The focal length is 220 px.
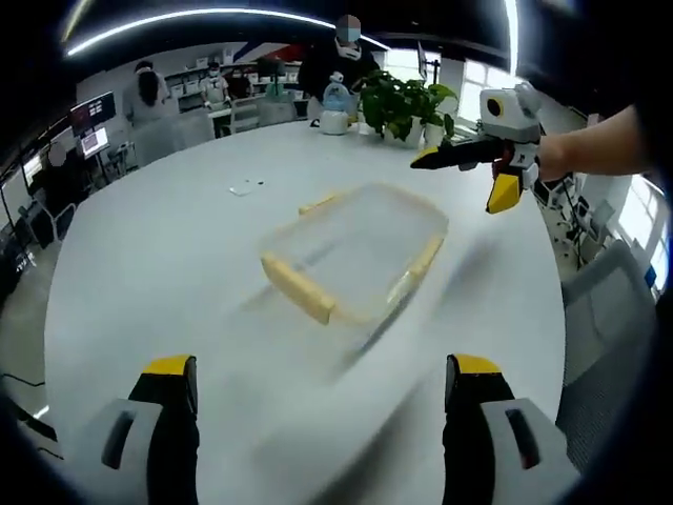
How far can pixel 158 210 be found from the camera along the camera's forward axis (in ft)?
1.09

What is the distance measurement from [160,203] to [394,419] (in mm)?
515

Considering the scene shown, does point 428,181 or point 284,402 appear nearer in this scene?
point 284,402

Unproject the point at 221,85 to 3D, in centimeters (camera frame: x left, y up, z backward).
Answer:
(199.3, 306.8, -281.9)

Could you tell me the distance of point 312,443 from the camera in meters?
0.12

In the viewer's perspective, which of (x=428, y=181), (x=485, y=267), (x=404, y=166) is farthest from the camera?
(x=404, y=166)

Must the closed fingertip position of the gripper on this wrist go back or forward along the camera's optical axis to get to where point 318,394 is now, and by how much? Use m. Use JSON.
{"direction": "forward", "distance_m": 0.021}

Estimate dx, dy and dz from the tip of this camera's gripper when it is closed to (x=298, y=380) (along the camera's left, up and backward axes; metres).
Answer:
(0.023, -0.048, -0.029)

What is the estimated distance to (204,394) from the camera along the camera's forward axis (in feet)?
0.43

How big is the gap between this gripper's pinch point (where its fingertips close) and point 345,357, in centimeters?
6.0

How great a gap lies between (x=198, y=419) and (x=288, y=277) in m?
0.14

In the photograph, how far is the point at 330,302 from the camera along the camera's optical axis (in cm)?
12.3

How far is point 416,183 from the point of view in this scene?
0.45 m

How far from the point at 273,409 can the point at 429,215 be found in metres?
0.24

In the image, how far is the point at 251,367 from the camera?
157 mm

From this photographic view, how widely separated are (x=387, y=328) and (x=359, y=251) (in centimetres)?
10.7

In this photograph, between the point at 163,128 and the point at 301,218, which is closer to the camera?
the point at 301,218

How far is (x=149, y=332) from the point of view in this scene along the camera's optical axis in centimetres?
16.1

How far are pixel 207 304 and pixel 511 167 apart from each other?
13.39 inches

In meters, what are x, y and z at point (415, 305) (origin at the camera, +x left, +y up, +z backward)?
(-0.087, -0.053, -0.213)

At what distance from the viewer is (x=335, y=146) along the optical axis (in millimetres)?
635

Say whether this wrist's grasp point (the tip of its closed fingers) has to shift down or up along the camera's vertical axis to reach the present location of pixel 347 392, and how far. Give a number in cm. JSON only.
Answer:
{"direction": "down", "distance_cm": 5.6}

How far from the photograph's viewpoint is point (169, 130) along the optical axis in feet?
4.61

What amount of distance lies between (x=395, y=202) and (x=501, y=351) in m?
0.21

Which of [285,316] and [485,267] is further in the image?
[485,267]

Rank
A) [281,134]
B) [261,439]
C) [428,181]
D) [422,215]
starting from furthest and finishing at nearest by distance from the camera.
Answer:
1. [281,134]
2. [428,181]
3. [422,215]
4. [261,439]

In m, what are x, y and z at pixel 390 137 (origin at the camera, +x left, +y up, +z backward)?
(-0.219, 0.428, -0.716)
